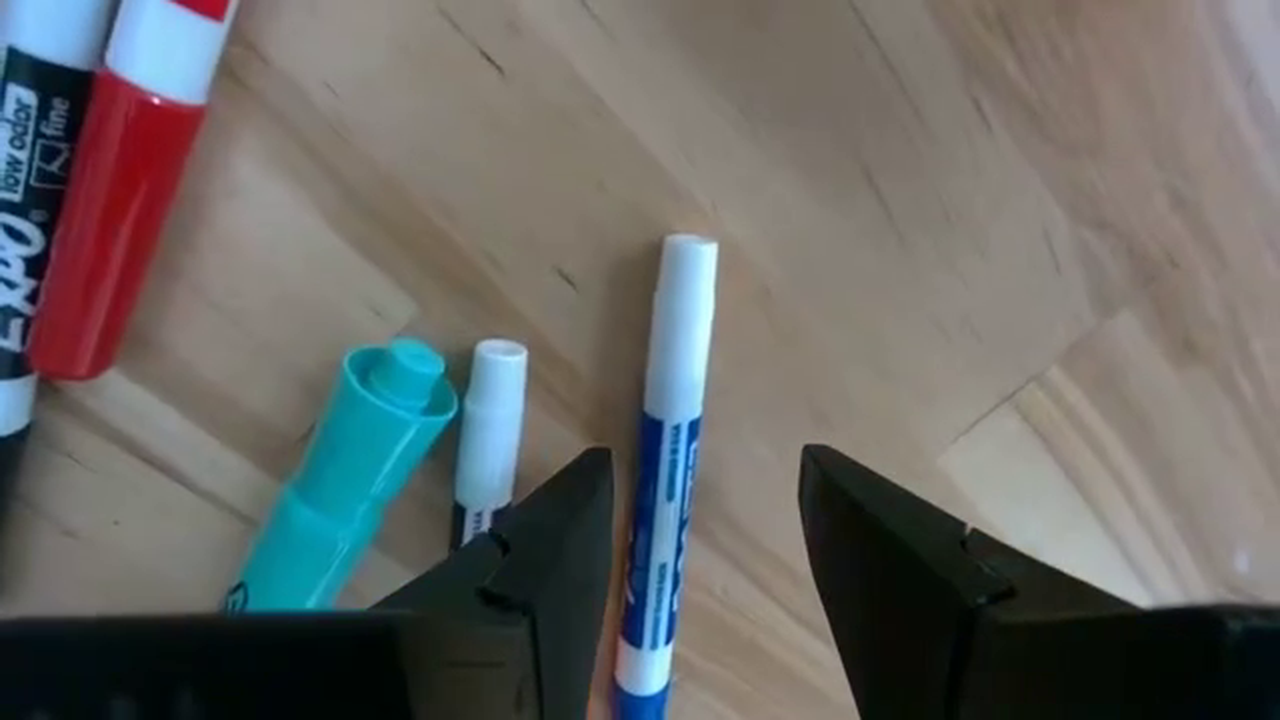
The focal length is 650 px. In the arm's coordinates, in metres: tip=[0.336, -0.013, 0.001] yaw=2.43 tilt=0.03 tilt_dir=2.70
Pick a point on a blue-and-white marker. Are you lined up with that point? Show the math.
Blue-and-white marker: at (667, 481)
Going straight down, the gripper lands at: (708, 447)
Offset right in the image ≈ -0.008 m
Offset up in the image ≈ -0.003 m
Image right, in the arm's axes = (cos(yaw), sin(yaw)) = (cos(2.43), sin(2.43)) = (-0.757, 0.653)
Image up, in the arm's axes = (-sin(yaw), cos(yaw)) = (-0.653, -0.757)
Move = offset right × image right + offset up × image up = -0.008 × (-0.757, 0.653) + (-0.003) × (-0.653, -0.757) = (0.008, -0.003) m
Target = tip + move = (0.336, -0.013) + (0.008, -0.003) = (0.344, -0.016) m
Length of the move = √(0.008² + (-0.003)²) = 0.009 m
Lined up (within 0.02 m)? 0.009 < 0.02, so yes
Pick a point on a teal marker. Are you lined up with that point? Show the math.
Teal marker: at (329, 491)
Going straight down, the gripper lands at: (708, 447)
Offset right in the image ≈ -0.061 m
Offset up in the image ≈ 0.000 m
Image right, in the arm's axes = (cos(yaw), sin(yaw)) = (cos(2.43), sin(2.43)) = (-0.757, 0.653)
Image up, in the arm's axes = (-sin(yaw), cos(yaw)) = (-0.653, -0.757)
Move = offset right × image right + offset up × image up = -0.061 × (-0.757, 0.653) + 0.000 × (-0.653, -0.757) = (0.046, -0.040) m
Target = tip + move = (0.336, -0.013) + (0.046, -0.040) = (0.382, -0.053) m
Length of the move = √(0.046² + (-0.040)²) = 0.061 m
Lined up (within 0.02 m)? 0.061 ≥ 0.02, so no
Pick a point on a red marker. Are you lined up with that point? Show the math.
Red marker: at (117, 181)
Going straight down, the gripper lands at: (708, 447)
Offset right in the image ≈ -0.083 m
Offset up in the image ≈ 0.047 m
Image right, in the arm's axes = (cos(yaw), sin(yaw)) = (cos(2.43), sin(2.43)) = (-0.757, 0.653)
Image up, in the arm's axes = (-sin(yaw), cos(yaw)) = (-0.653, -0.757)
Move = offset right × image right + offset up × image up = -0.083 × (-0.757, 0.653) + 0.047 × (-0.653, -0.757) = (0.032, -0.090) m
Target = tip + move = (0.336, -0.013) + (0.032, -0.090) = (0.368, -0.103) m
Length of the move = √(0.032² + (-0.090)²) = 0.096 m
Lined up (within 0.02 m)? 0.096 ≥ 0.02, so no
